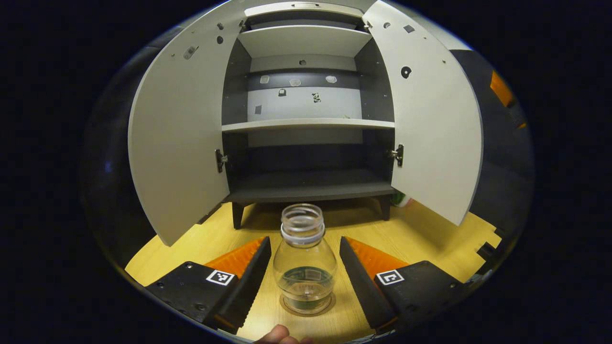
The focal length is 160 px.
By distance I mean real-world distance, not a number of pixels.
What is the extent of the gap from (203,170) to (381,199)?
1.506 feet

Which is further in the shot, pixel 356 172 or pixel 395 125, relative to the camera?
pixel 356 172

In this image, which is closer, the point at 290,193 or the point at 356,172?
the point at 290,193

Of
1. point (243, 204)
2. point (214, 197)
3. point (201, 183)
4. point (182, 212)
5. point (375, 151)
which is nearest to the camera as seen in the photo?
point (182, 212)

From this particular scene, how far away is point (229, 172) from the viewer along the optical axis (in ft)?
1.20

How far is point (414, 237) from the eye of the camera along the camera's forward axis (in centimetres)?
31.3

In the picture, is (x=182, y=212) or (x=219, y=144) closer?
(x=182, y=212)

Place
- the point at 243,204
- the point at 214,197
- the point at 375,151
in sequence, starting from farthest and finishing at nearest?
1. the point at 375,151
2. the point at 243,204
3. the point at 214,197

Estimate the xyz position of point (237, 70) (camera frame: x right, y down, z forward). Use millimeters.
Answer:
(-235, -411, 373)

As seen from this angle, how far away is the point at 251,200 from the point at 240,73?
0.52 meters

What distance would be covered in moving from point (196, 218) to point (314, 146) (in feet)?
1.61

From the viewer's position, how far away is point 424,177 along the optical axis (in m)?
0.25

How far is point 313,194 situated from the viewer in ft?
1.24

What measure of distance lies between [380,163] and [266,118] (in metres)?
0.47

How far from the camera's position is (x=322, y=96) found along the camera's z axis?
556 mm

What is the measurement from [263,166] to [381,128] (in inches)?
18.00

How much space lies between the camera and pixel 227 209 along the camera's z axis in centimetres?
51.4

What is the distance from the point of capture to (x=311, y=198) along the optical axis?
37.3 cm

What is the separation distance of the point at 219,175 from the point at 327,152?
1.368 ft

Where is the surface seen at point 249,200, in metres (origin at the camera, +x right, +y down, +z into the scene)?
(-0.139, 0.075, 0.359)

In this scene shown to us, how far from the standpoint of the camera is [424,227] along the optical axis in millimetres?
341

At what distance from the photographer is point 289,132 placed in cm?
56.8

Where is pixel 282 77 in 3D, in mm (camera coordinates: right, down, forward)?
(-94, -466, 521)
